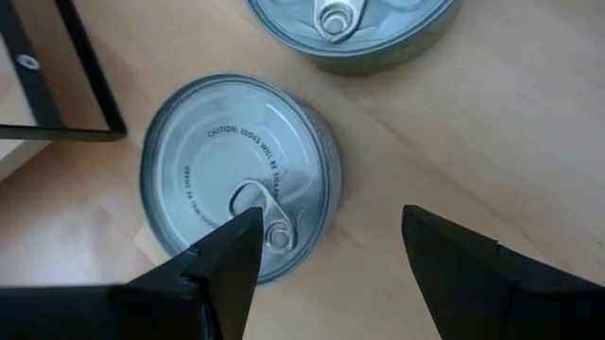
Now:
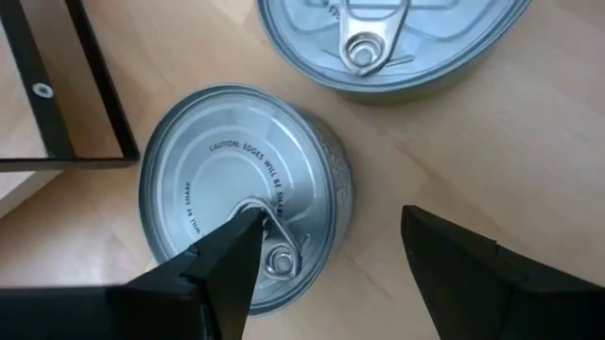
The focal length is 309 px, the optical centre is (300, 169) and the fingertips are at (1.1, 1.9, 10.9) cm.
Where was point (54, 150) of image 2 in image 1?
[42, 120]
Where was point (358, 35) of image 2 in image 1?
[330, 6]
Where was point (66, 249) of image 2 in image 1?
[53, 223]
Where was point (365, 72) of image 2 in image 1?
[337, 39]
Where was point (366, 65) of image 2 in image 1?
[338, 33]
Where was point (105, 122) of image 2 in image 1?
[90, 96]
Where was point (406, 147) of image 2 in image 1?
[382, 117]
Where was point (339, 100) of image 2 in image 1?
[316, 71]
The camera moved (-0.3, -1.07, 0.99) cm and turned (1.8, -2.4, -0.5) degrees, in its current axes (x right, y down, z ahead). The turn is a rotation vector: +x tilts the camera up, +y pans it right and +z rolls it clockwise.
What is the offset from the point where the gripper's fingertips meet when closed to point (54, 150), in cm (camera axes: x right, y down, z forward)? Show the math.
Same point in image 1: (42, 120)
Lens distortion: small
Corrected for the turn = (42, 120) rotated by (-1.8, 2.4, 0.5) degrees = (65, 129)
Shift in y = 129 − 150 = -21 px
Pixels from centre = 129 − 169 = -40 px
Depth = (focal length × move down − pixels from centre × move ahead) ÷ shift = (309 × (-1.07) − (-40) × 0.99) ÷ (-21) = (-330.63 − (-39.6)) ÷ (-21) = -291.03 ÷ (-21) = 13.9 cm
Right of the camera = (x − centre x) × depth ÷ focal length = (54 − 300) × 13.9 ÷ 309 = -11.1 cm
Down from the camera = (y − centre y) × depth ÷ focal length = (150 − 169) × 13.9 ÷ 309 = -0.9 cm
Offset = (right, down, depth) − fingertips = (-11.1, -0.9, 13.9) − (1.1, 1.9, 10.9) = (-12.2, -2.8, 3.0) cm
Would the fingertips close on that exact spot? no
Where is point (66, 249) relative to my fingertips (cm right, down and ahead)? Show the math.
Same point in image 1: (53, 223)
Lens distortion: small
Corrected for the turn = (53, 223) rotated by (-1.8, 2.4, 0.5) degrees = (72, 229)
Shift in y = 229 − 249 = -20 px
Pixels from centre = 229 − 169 = 60 px
Depth = (focal length × move down − pixels from centre × move ahead) ÷ shift = (309 × (-1.07) − 60 × 0.99) ÷ (-20) = (-330.63 − 59.4) ÷ (-20) = -390.03 ÷ (-20) = 19.5 cm
Right of the camera ≈ -15.0 cm
Down from the camera ≈ 5.1 cm
Offset = (right, down, depth) − fingertips = (-15.0, 5.1, 19.5) − (1.1, 1.9, 10.9) = (-16.1, 3.2, 8.6) cm
Would the fingertips close on that exact spot? no
